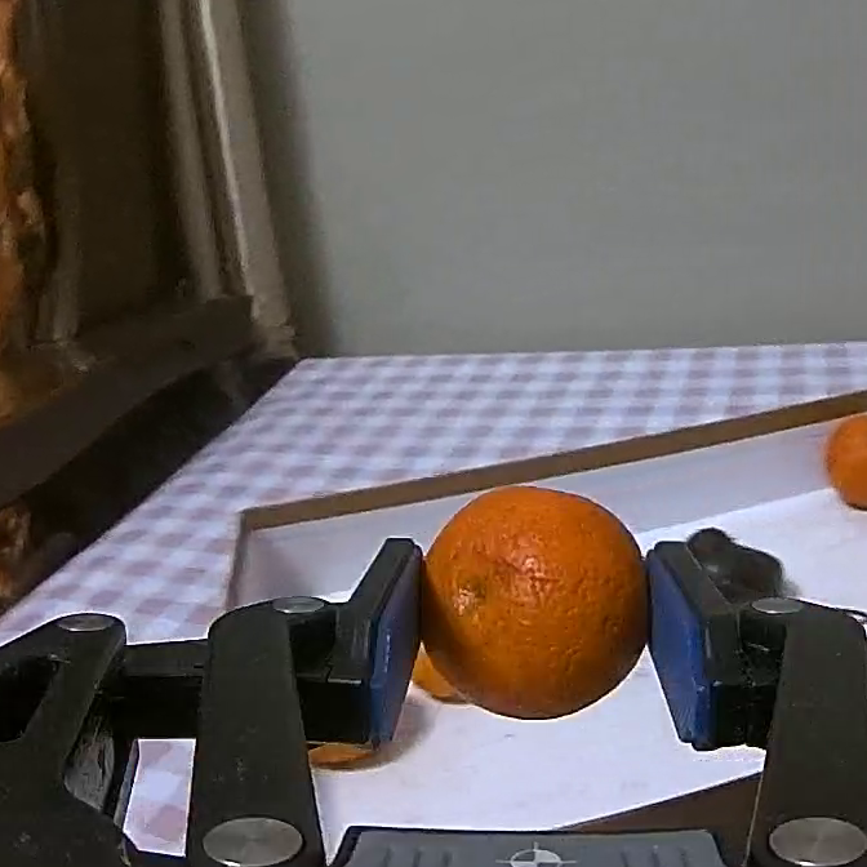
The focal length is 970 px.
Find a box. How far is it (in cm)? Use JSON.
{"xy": [612, 764], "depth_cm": 28.0}
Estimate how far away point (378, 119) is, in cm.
72.5
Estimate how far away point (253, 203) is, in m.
0.723
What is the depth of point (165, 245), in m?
0.697
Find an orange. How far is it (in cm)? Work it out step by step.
Position in the image: (533, 578)
Edges: (534, 487), (534, 717)
Span in the image = 717 - 487 = 230 px
Real span: about 3.5 cm
Depth = focal length * real span / span in the image = 970 * 3.5 / 230 = 14.8 cm
